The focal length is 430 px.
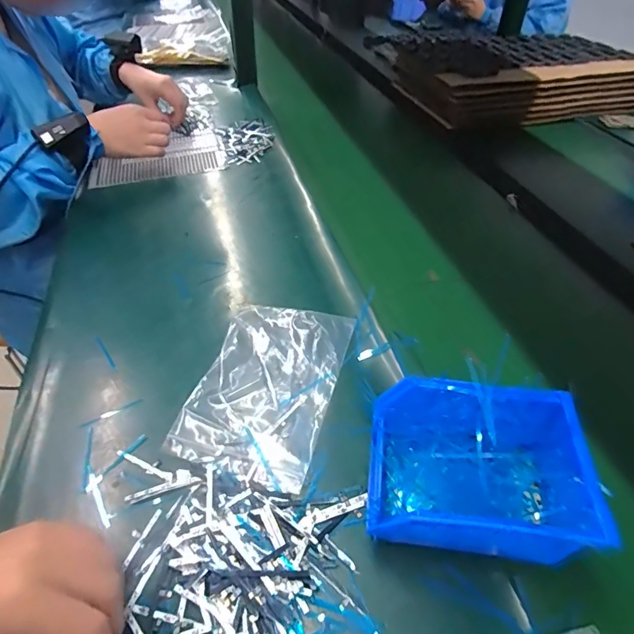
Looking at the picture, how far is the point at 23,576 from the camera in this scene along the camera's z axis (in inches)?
8.83

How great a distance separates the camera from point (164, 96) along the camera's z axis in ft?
2.712

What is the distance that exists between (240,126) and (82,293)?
0.500 meters

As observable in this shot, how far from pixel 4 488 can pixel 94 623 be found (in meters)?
0.177

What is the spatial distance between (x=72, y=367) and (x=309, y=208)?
362 millimetres

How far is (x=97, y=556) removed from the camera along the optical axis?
0.256 metres

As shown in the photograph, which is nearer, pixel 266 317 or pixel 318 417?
pixel 318 417

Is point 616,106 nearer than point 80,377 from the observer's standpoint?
No

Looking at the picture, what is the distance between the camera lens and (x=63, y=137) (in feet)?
1.953

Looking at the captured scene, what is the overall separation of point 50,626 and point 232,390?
0.213 m

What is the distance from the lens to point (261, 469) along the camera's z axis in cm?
34.9

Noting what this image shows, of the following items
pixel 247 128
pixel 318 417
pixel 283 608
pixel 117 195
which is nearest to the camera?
pixel 283 608

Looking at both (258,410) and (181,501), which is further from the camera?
(258,410)

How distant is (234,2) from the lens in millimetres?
952

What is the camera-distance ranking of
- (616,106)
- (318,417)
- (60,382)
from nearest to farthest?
(318,417), (60,382), (616,106)

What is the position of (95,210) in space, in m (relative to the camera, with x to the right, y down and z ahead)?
(-0.349, -0.167, 0.675)

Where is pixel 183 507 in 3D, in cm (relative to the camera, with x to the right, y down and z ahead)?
(-10.3, 14.7, 33.1)

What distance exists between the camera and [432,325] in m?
1.127

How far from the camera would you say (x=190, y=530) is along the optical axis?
312 mm

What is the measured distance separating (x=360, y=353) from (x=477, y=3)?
1.674 meters

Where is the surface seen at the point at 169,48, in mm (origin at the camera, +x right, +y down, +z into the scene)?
(-391, -709, 1134)

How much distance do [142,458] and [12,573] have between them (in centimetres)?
13.9

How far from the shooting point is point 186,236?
59.4 cm
